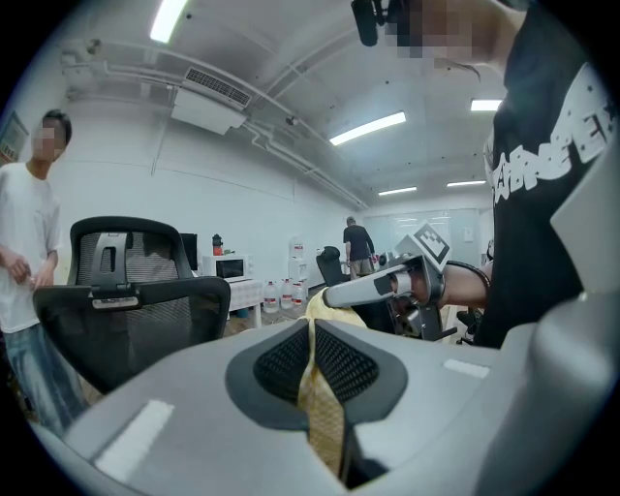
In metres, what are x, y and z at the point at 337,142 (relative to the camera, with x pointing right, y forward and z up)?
(0.478, 2.182, 1.788)

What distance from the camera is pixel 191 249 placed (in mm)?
1344

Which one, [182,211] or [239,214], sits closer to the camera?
[182,211]

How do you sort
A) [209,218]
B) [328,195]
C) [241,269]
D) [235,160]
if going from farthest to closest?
[328,195], [235,160], [209,218], [241,269]

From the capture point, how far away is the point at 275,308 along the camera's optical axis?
8.144ft

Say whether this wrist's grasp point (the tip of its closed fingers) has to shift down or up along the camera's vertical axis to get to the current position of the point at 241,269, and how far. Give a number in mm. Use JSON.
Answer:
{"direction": "down", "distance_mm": 176}

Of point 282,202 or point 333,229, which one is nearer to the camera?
point 282,202

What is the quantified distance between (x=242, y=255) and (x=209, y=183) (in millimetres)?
1475

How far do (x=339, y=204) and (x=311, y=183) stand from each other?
1.570 m

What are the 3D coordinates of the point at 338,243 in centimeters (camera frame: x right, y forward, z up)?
(96.1, 481.4, 9.8)

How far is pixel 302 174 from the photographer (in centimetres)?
349.2

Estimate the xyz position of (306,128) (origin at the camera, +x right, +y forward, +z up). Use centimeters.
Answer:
(-6.5, 249.9, 241.6)

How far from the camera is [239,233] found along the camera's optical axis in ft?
7.622

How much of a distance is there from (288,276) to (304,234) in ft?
3.547

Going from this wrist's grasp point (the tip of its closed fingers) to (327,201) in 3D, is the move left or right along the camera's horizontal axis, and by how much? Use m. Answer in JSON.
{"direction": "right", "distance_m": 0.551}

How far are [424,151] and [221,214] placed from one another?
5.115 metres

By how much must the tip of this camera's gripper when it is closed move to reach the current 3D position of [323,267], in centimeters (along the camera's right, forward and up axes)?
(15.2, 163.0, -20.4)

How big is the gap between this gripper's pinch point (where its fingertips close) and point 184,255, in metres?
0.401

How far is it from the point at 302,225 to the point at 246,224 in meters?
1.429

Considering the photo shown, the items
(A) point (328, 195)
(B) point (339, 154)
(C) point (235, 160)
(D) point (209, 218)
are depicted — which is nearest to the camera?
(D) point (209, 218)

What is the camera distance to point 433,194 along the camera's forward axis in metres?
4.189

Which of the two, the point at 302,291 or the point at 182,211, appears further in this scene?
the point at 302,291

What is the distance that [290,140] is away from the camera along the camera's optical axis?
9.176 ft

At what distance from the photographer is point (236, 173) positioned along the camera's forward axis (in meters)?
2.229

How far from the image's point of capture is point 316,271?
12.688ft

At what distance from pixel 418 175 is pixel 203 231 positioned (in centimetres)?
638.2

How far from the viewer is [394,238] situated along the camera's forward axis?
5127mm
